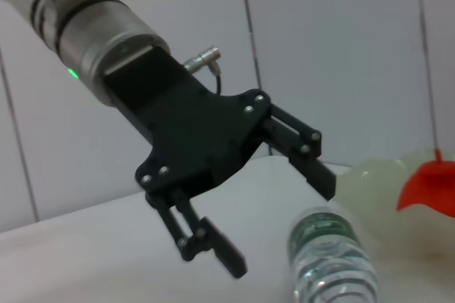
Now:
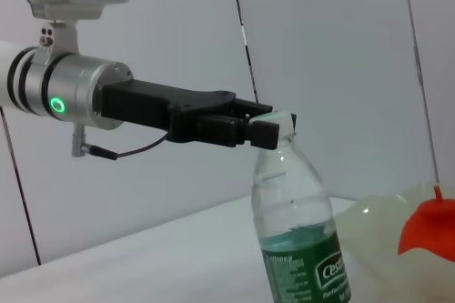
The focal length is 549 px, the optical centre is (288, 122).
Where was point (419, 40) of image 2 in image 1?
[423, 6]
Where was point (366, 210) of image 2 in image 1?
[365, 172]
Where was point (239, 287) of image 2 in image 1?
[239, 243]
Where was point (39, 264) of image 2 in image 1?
[37, 220]
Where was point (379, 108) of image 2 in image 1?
[379, 74]
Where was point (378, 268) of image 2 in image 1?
[377, 225]
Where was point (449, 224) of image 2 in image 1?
[447, 184]
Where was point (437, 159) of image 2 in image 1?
[435, 125]
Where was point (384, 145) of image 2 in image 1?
[382, 111]
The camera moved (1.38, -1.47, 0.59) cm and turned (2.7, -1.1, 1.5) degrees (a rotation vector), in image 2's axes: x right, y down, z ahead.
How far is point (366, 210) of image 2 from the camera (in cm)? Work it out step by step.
Match in image 1: (365, 172)
Lens distortion: small
With the camera's turn undone = (365, 172) rotated by (-2.7, 1.1, -1.5) degrees = (378, 196)
Shift in y = 196 - 210 = -14 px
Pixels from centre = 196 - 122 = 74 px
Depth = (focal length * move down - pixels from centre * move ahead) / shift = (549 * (-1.47) - 74 * 0.59) / (-14) = (-807.03 - 43.66) / (-14) = -850.69 / (-14) = 60.8 cm
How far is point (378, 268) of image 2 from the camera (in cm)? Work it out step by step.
Match in image 1: (377, 225)
Lens distortion: small
With the camera's turn undone = (377, 225) rotated by (-2.7, 1.1, -1.5) degrees = (392, 250)
Shift in y = 250 - 268 = -18 px
Pixels from centre = 250 - 122 = 128 px
Depth = (focal length * move down - pixels from centre * move ahead) / shift = (549 * (-1.47) - 128 * 0.59) / (-18) = (-807.03 - 75.52) / (-18) = -882.55 / (-18) = 49.0 cm
